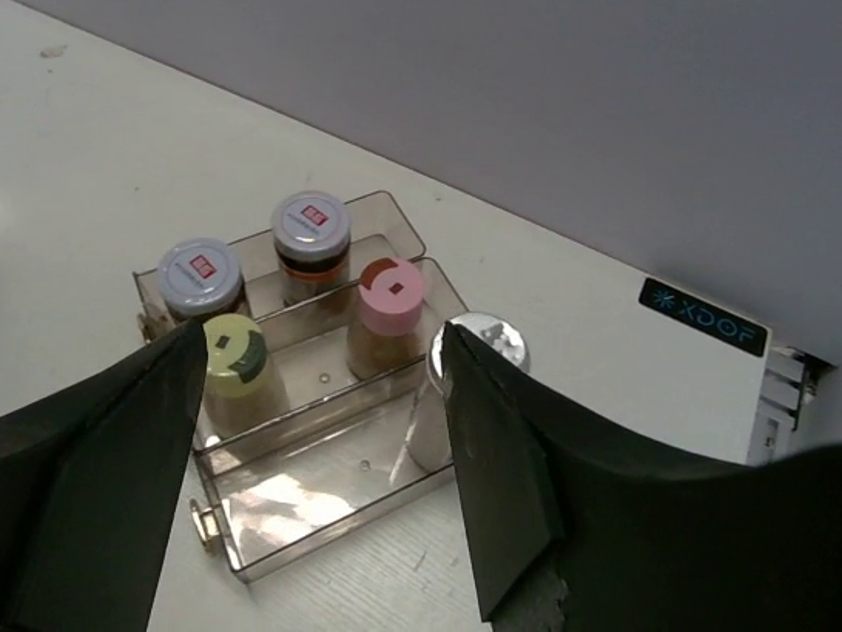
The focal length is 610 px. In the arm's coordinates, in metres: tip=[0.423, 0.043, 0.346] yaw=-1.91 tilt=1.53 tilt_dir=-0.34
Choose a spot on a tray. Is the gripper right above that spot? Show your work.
Tray: pixel (384, 231)
Going straight down, the gripper lands at: (331, 580)
Gap right in the picture: about 0.044 m
Gap up in the picture: about 0.303 m
Picture right, in the arm's axes = (cos(yaw), sin(yaw)) = (cos(-1.91), sin(-1.91)) = (-0.333, -0.943)
Picture up, in the arm's axes = (-sin(yaw), cos(yaw)) = (0.943, -0.333)
Move = gap right * picture right + gap up * picture up = 0.044 * (-0.333, -0.943) + 0.303 * (0.943, -0.333) = (0.271, -0.142) m
Goal = tip + move = (0.423, 0.043) + (0.271, -0.142) = (0.694, -0.099) m
Distance to move = sqrt(0.271^2 + (-0.142)^2) = 0.306 m
Lined up (within 0.02 m)? 0.306 >= 0.02, so no
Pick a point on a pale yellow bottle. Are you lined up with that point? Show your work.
Pale yellow bottle: pixel (244, 386)
Going straight down, the gripper lands at: (331, 580)
Gap right in the picture: about -0.059 m
Gap up in the picture: about 0.100 m
Picture right, in the arm's axes = (cos(yaw), sin(yaw)) = (cos(-1.91), sin(-1.91)) = (-0.333, -0.943)
Picture up, in the arm's axes = (-sin(yaw), cos(yaw)) = (0.943, -0.333)
Move = gap right * picture right + gap up * picture up = -0.059 * (-0.333, -0.943) + 0.100 * (0.943, -0.333) = (0.114, 0.022) m
Goal = tip + move = (0.423, 0.043) + (0.114, 0.022) = (0.537, 0.065) m
Distance to move = sqrt(0.114^2 + 0.022^2) = 0.116 m
Lined up (within 0.02 m)? 0.116 >= 0.02, so no
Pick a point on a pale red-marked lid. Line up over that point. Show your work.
Pale red-marked lid: pixel (390, 284)
Going straight down, the gripper lands at: (331, 580)
Gap right in the picture: about 0.038 m
Gap up in the picture: about 0.168 m
Picture right, in the arm's axes = (cos(yaw), sin(yaw)) = (cos(-1.91), sin(-1.91)) = (-0.333, -0.943)
Picture up, in the arm's axes = (-sin(yaw), cos(yaw)) = (0.943, -0.333)
Move = gap right * picture right + gap up * picture up = 0.038 * (-0.333, -0.943) + 0.168 * (0.943, -0.333) = (0.146, -0.092) m
Goal = tip + move = (0.423, 0.043) + (0.146, -0.092) = (0.569, -0.049) m
Distance to move = sqrt(0.146^2 + (-0.092)^2) = 0.173 m
Lined up to begin with (within 0.02 m)? 0.173 >= 0.02, so no
